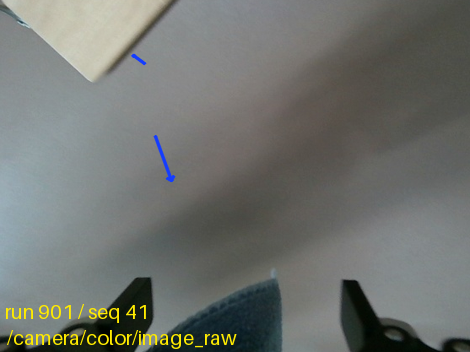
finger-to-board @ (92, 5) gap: 0.228 m.
